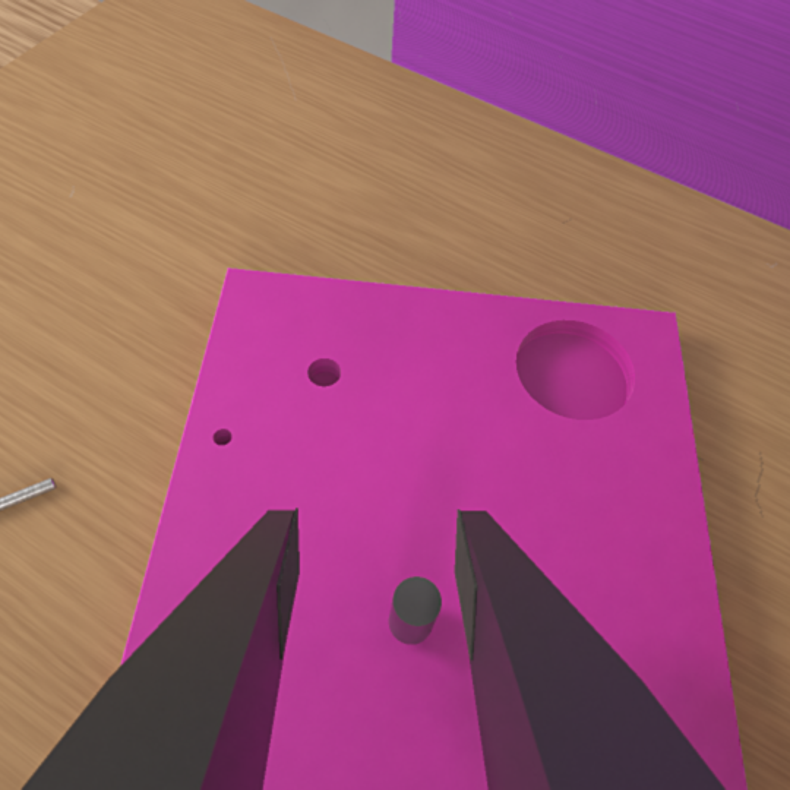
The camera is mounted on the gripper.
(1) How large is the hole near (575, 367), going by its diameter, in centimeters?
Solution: 3.6cm.
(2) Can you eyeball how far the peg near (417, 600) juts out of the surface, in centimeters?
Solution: 1.9cm.
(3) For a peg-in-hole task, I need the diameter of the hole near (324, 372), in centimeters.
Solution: 1.0cm.
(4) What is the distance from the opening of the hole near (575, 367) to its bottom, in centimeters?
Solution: 0.7cm.
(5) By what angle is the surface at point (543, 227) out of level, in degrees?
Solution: 0°.
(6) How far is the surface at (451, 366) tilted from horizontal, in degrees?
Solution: 0°.
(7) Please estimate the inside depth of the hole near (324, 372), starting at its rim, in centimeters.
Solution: 0.8cm.
